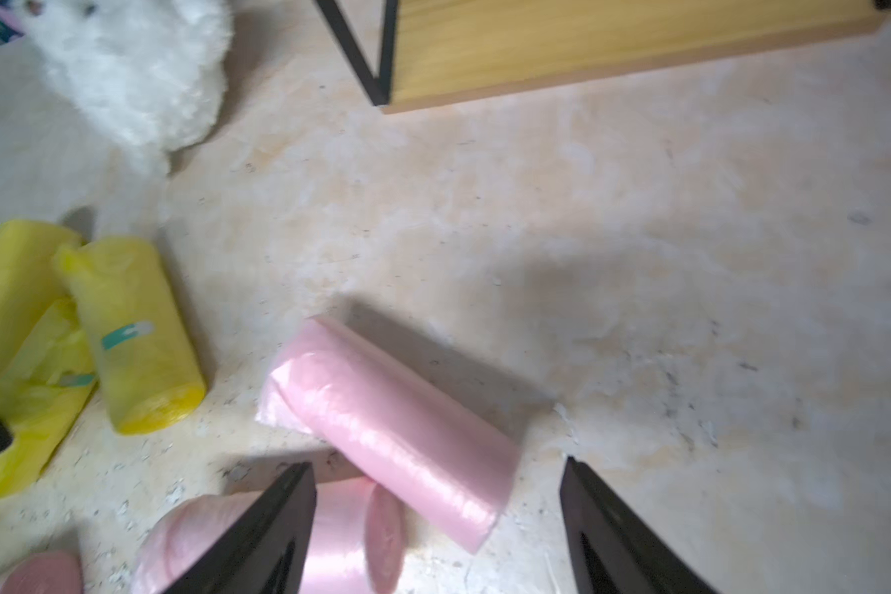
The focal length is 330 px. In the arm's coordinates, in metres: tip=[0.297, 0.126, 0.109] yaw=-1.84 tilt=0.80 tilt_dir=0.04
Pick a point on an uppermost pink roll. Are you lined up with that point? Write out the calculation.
Uppermost pink roll: pixel (341, 392)
Going straight down, the gripper lands at: (478, 453)
Error right in the image ~ -0.068 m
Error up in the image ~ 0.023 m
Image right, in the arm's axes = (cos(yaw), sin(yaw)) = (cos(-1.84), sin(-1.84)) = (-0.266, -0.964)
Image up, in the arm's axes = (-sin(yaw), cos(yaw)) = (0.964, -0.266)
Move = error right * image right + error up * image up = -0.068 * (-0.266, -0.964) + 0.023 * (0.964, -0.266) = (0.040, 0.059) m
Target = tip + move = (0.297, 0.126) + (0.040, 0.059) = (0.337, 0.185) m
Length of the move = sqrt(0.040**2 + 0.059**2) = 0.071 m
Lined up (within 0.02 m)? 0.071 >= 0.02, so no
